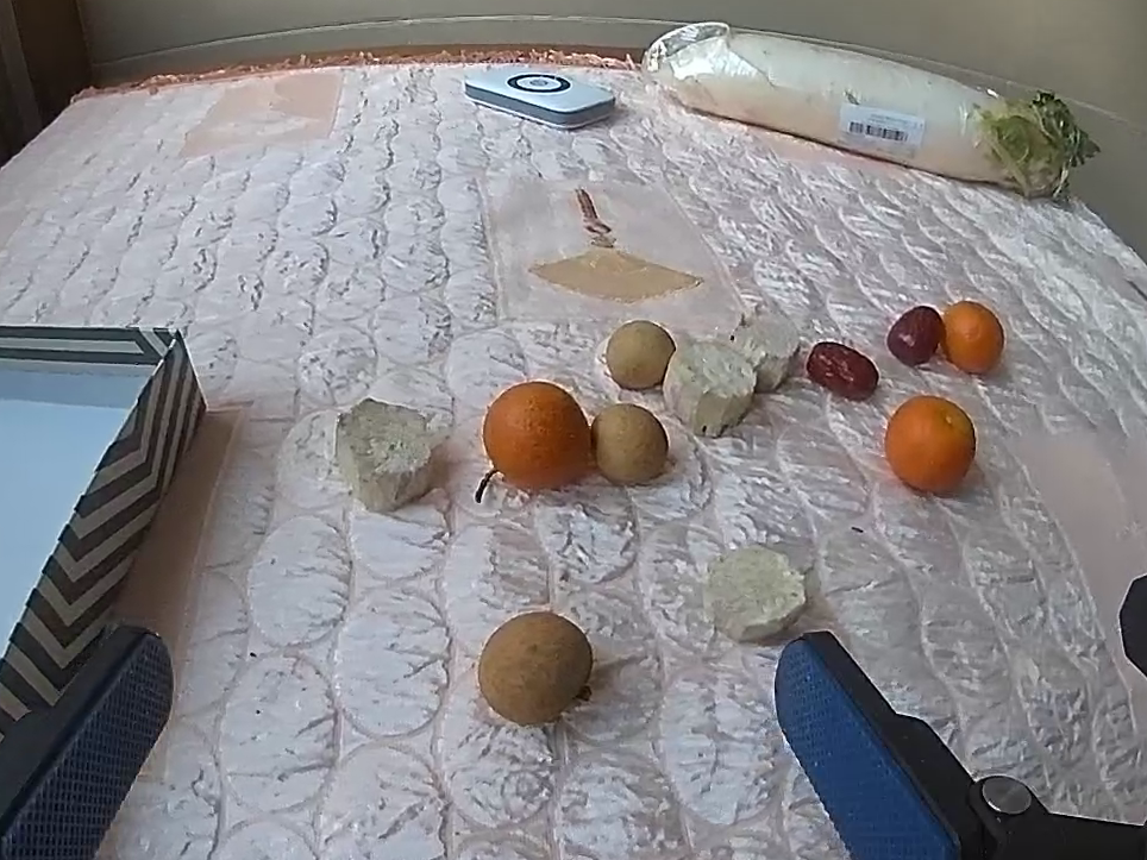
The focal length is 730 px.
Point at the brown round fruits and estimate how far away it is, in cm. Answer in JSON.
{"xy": [532, 665], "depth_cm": 16.0}
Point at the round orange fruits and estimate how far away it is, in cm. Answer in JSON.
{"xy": [536, 433], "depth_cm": 20.9}
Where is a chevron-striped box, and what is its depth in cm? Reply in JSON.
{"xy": [102, 472], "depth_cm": 18.0}
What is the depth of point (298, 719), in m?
0.172
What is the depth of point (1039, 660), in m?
0.170
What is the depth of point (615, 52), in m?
0.566
